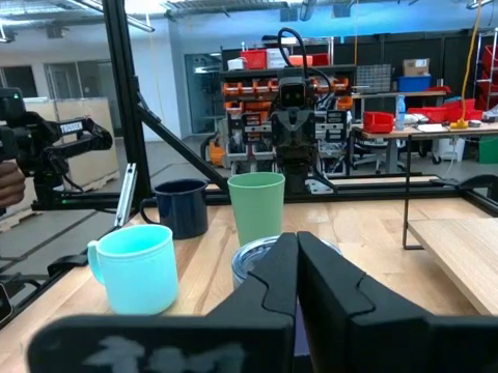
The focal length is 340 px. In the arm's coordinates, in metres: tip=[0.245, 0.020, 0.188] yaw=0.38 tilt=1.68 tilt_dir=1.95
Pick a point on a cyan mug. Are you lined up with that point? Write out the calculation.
Cyan mug: at (132, 254)
Where the gripper would land if lowered straight down: below the picture
Gap right in the picture ≈ -0.156 m
Gap up in the picture ≈ 0.225 m
Picture right, in the arm's axes = (cos(yaw), sin(yaw)) = (cos(0.38), sin(0.38)) = (0.929, 0.371)
Picture up, in the arm's axes = (-sin(yaw), cos(yaw)) = (-0.371, 0.929)
Move = gap right × picture right + gap up × picture up = -0.156 × (0.929, 0.371) + 0.225 × (-0.371, 0.929) = (-0.228, 0.151) m
Target = tip + move = (0.245, 0.020) + (-0.228, 0.151) = (0.017, 0.171) m
Distance to move = √((-0.228)² + 0.151²) = 0.273 m
Lined up (within 0.02 m)? 0.273 ≥ 0.02, so no
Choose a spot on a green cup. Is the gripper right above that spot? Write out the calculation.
Green cup: at (256, 188)
Where the gripper would land if lowered straight down: below the picture
Gap right in the picture ≈ -0.023 m
Gap up in the picture ≈ 0.345 m
Picture right, in the arm's axes = (cos(yaw), sin(yaw)) = (cos(0.38), sin(0.38)) = (0.929, 0.371)
Picture up, in the arm's axes = (-sin(yaw), cos(yaw)) = (-0.371, 0.929)
Move = gap right × picture right + gap up × picture up = -0.023 × (0.929, 0.371) + 0.345 × (-0.371, 0.929) = (-0.149, 0.312) m
Target = tip + move = (0.245, 0.020) + (-0.149, 0.312) = (0.096, 0.332) m
Distance to move = √((-0.149)² + 0.312²) = 0.346 m
Lined up (within 0.02 m)? 0.346 ≥ 0.02, so no
